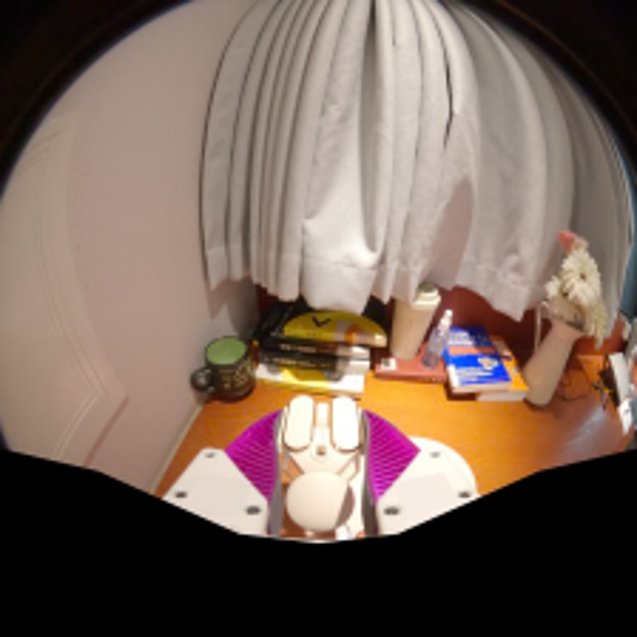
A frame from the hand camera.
Q: What's the z-distance of point <311, 106> from the camera?
A) 0.24m B) 0.41m
A: A
Q: Seen from the camera, which is farther off, point <180, 317> or point <450, 334>?
A) point <450, 334> B) point <180, 317>
A: A
Q: How far back from point <149, 172> is point <351, 126> along the optical axis?
A) 0.07m B) 0.03m
A: A
Q: How far is point <447, 294> from me, looking through this camera?
A) 1.52m B) 0.55m C) 0.92m
A: B
